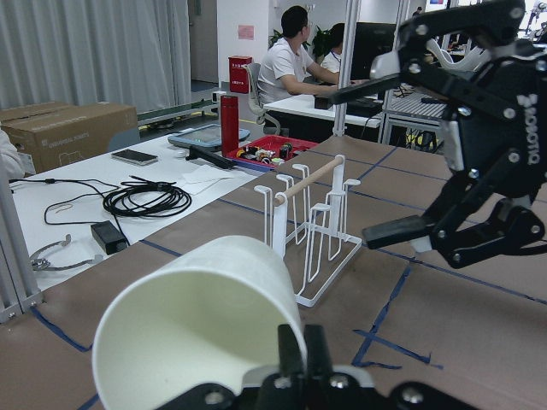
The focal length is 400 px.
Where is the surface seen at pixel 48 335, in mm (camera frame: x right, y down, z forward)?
(-318, 180, 553)

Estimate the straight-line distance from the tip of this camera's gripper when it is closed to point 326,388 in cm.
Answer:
5.0

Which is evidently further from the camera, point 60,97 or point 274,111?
point 60,97

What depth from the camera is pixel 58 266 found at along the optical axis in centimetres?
82.3

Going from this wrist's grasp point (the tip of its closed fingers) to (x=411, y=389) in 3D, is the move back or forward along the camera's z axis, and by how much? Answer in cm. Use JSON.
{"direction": "back", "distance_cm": 5.3}

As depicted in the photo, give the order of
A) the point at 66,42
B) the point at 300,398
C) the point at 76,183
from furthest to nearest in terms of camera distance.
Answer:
1. the point at 66,42
2. the point at 76,183
3. the point at 300,398

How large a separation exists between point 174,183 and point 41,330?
27.55 inches

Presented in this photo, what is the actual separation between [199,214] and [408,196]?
53.3 centimetres

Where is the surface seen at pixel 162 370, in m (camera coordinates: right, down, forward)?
(-0.051, 0.073, 0.177)

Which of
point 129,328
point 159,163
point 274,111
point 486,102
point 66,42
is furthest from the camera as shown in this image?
point 66,42

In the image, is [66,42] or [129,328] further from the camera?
[66,42]

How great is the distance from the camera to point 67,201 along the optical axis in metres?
1.10

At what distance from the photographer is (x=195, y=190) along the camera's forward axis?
1.19m

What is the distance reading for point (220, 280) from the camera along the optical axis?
0.699 feet

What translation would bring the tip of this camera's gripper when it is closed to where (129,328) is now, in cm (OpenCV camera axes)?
(-7.3, -0.7, 0.4)

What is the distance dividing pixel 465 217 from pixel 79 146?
10.033ft

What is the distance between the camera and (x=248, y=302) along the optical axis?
215 millimetres

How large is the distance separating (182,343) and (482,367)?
0.49 meters

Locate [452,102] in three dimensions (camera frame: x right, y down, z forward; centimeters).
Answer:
(9.9, -5.8, 22.2)

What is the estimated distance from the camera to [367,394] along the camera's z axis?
11.3 cm

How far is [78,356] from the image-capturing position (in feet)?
1.71

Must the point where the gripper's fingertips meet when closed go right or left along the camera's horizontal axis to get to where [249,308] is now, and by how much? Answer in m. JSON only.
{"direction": "left", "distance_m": 0.026}

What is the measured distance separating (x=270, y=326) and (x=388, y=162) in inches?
44.28

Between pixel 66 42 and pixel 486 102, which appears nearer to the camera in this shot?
pixel 486 102

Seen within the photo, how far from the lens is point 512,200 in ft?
0.79

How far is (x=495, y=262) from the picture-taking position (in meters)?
0.76

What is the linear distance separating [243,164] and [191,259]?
119.6 cm
